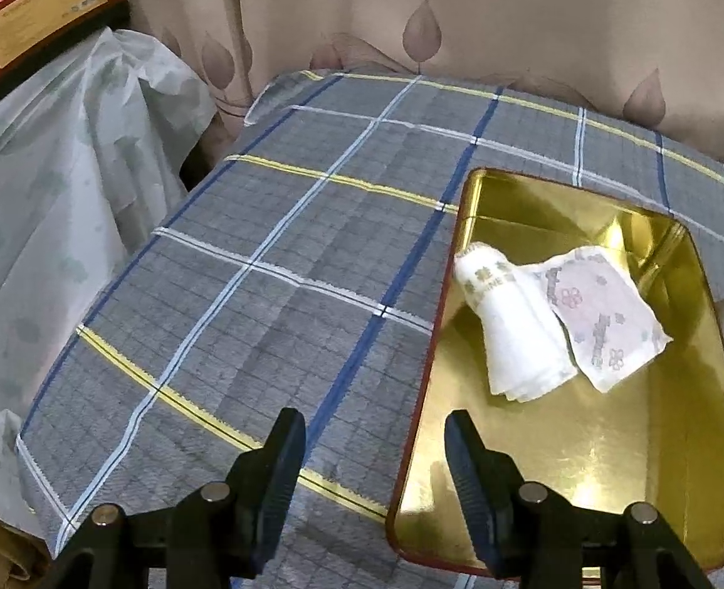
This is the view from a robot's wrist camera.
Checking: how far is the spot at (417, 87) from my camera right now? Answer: Maybe 0.418m.
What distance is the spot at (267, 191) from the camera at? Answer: 0.318m.
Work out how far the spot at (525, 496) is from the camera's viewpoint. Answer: Roughly 0.070m.
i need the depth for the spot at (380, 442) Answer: Depth: 0.188m.
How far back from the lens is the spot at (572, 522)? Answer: Roughly 0.060m.
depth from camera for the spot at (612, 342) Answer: About 0.194m from the camera.
